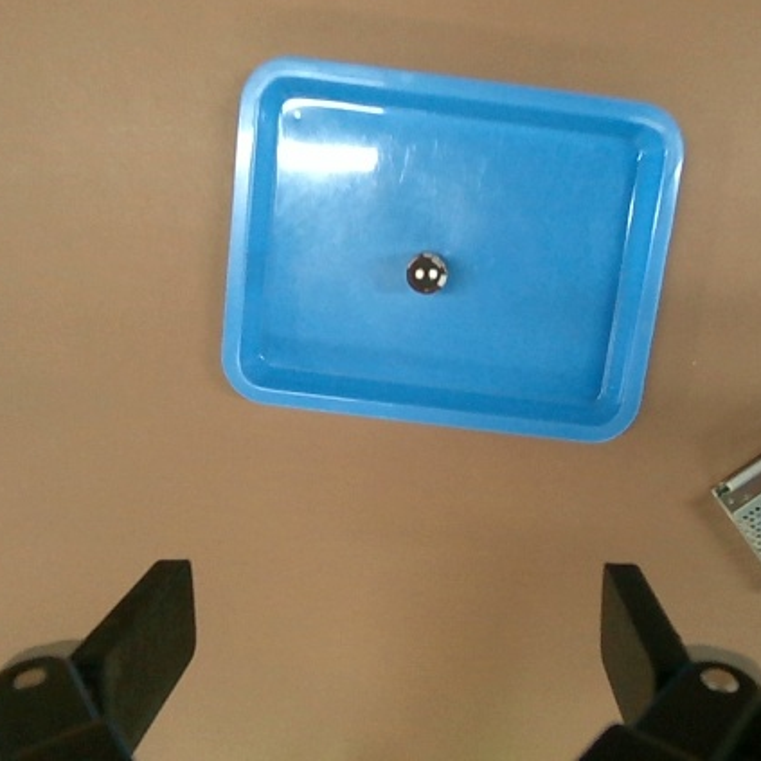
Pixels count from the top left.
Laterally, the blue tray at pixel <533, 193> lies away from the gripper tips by 8.3 cm to the right.
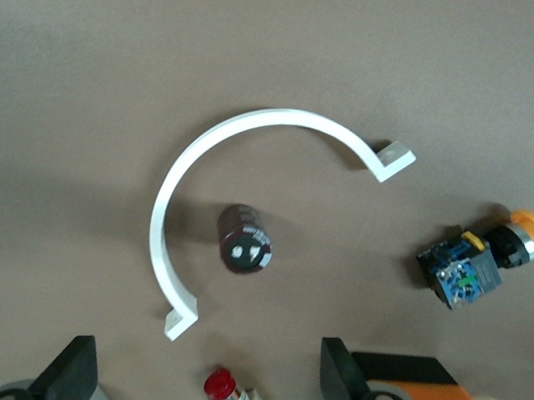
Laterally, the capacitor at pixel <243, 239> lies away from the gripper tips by 1.6 cm to the right.
